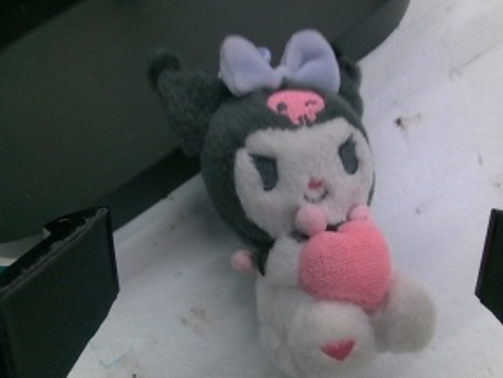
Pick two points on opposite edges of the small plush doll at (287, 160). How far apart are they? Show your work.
Physical size ≈ 11.4 cm
Endpoints: (240, 36), (366, 364)
Size in the image = √((366 - 240)² + (364 - 36)²) = 351 px
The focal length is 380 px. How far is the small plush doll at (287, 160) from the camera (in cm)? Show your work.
Distance from the camera = focal length × physical size / size in the image = 380 × 11.4 / 351 = 12.3 cm
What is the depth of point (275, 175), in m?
0.119
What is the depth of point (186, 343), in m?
0.155
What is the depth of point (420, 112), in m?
0.180
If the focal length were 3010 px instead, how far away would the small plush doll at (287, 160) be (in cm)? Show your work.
Distance from the camera = focal length × physical size / size in the image = 3010 × 11.4 / 351 = 97.8 cm
